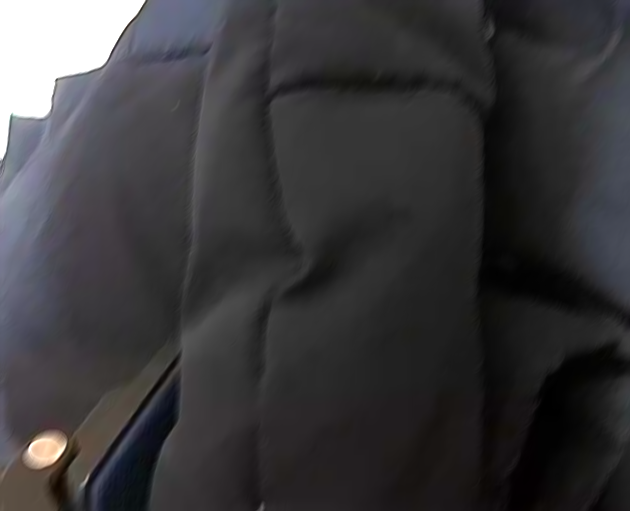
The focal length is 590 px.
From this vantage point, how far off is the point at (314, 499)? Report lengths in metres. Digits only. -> 0.067
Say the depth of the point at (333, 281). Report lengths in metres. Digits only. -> 0.070
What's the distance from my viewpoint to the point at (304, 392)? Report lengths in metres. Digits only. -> 0.069
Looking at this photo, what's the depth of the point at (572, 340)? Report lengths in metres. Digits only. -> 0.072
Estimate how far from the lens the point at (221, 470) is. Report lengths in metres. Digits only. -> 0.075
